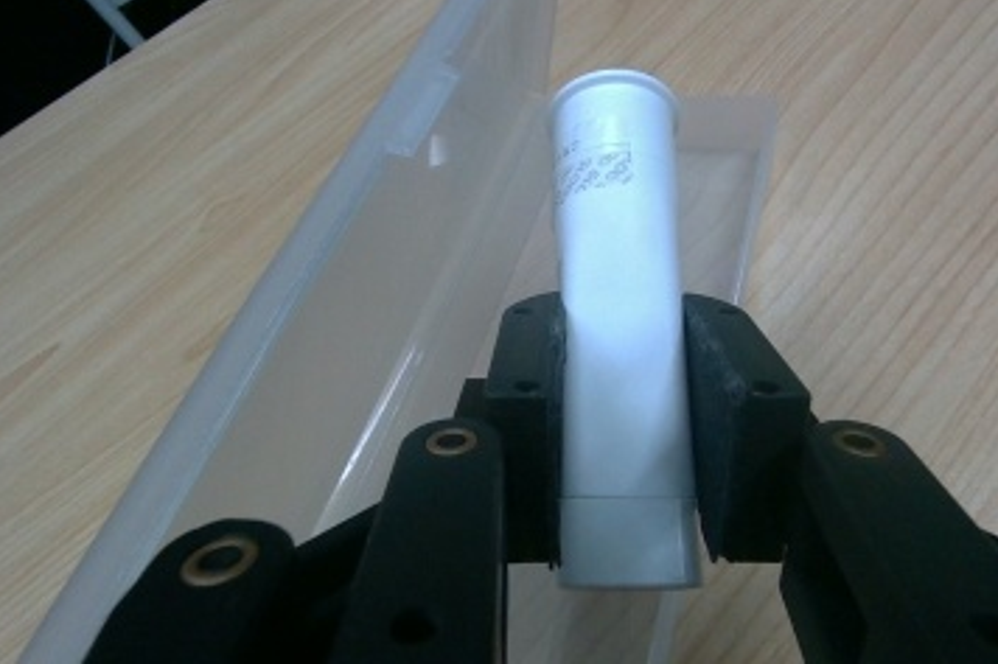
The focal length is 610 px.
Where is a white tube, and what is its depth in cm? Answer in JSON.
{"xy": [626, 500], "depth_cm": 8.6}
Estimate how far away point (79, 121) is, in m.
0.317
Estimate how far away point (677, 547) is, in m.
0.084
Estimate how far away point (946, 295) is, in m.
0.146
